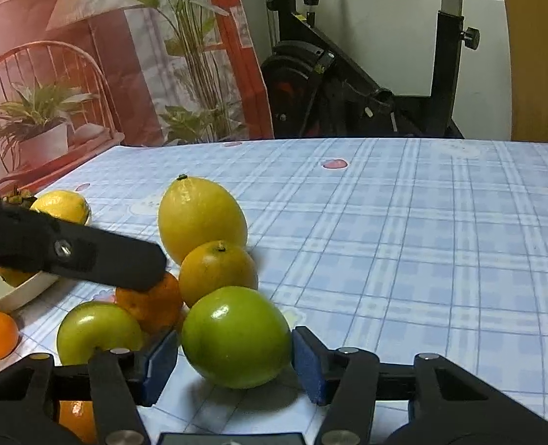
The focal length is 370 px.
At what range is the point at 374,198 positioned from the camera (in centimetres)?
29.5

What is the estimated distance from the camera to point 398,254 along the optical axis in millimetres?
228

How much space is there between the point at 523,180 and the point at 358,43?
1.18m

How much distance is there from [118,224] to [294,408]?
271 millimetres

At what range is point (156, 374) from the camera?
98 mm

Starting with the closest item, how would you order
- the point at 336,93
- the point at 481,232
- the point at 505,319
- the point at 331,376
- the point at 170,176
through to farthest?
the point at 331,376, the point at 505,319, the point at 481,232, the point at 170,176, the point at 336,93

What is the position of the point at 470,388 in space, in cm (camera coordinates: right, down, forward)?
(4.6, 3.6, 6.9)

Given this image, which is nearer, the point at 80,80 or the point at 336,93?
the point at 80,80

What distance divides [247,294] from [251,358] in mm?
26

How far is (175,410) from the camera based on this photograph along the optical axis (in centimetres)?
15.5

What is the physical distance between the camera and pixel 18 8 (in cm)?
65.6

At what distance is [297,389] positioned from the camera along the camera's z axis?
15.7 cm

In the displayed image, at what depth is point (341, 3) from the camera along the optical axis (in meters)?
1.21

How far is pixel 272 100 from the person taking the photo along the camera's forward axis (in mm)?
1321

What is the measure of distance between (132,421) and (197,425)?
0.337 feet

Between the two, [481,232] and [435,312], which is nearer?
[435,312]

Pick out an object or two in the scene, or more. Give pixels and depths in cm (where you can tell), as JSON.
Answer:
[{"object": "big lemon", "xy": [202, 219], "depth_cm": 21.7}, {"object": "exercise bike", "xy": [358, 85]}, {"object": "green fruit", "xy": [234, 337], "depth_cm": 13.0}]

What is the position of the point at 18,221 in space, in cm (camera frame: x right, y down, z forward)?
(-7.5, -0.1, 9.0)
